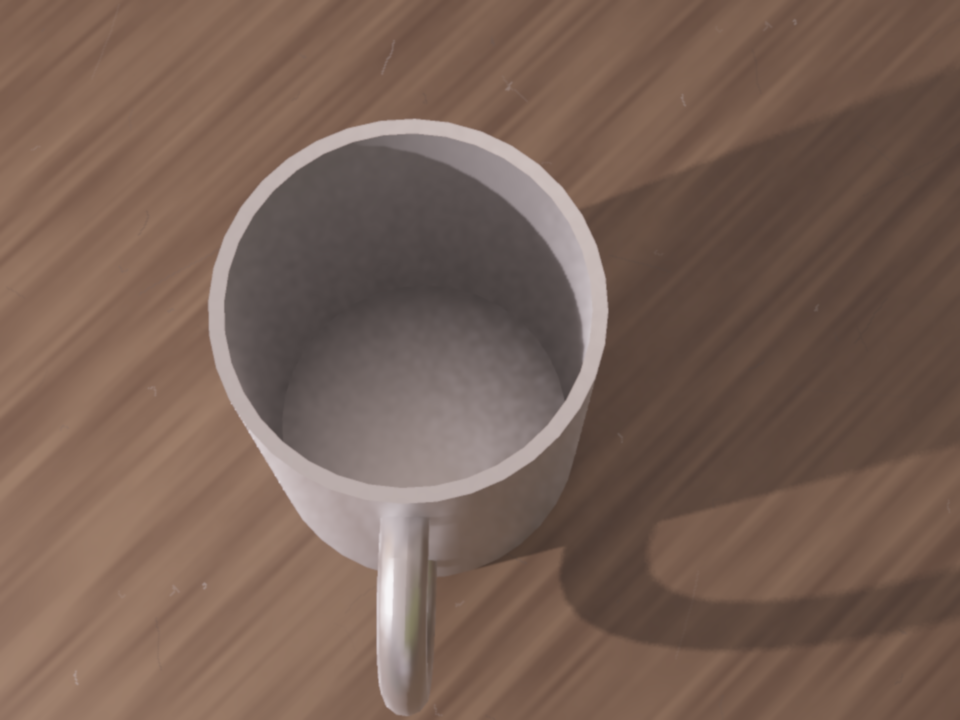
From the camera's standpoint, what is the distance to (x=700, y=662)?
43.7 cm

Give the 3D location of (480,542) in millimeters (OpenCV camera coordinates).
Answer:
(0, 41, 403)

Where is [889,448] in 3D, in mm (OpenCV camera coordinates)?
(104, 22, 451)

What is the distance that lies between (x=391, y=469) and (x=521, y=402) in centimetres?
3.7

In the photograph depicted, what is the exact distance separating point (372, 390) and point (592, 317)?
4.60 inches

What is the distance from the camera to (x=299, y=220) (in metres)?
0.38

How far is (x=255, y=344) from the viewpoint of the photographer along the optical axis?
391 millimetres

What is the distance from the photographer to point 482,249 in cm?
41.7

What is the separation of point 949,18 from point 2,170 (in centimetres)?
25.6

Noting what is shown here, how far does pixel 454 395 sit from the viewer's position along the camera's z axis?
0.45m

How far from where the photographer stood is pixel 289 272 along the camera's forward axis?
397mm

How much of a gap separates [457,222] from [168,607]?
0.12 metres

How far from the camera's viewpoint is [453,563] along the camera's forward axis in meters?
0.42

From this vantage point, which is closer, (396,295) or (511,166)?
(511,166)

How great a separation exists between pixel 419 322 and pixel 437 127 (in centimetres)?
10.6

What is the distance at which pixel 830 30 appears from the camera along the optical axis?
0.48 m

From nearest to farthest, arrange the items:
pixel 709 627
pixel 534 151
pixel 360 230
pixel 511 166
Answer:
pixel 511 166 < pixel 360 230 < pixel 709 627 < pixel 534 151

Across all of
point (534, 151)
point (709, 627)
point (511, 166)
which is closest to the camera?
point (511, 166)

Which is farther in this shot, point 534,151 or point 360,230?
point 534,151

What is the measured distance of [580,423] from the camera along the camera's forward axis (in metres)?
0.37

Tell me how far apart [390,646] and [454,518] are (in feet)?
0.10

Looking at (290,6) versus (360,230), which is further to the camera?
(290,6)

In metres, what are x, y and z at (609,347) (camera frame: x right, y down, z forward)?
(0.033, -0.003, 0.457)
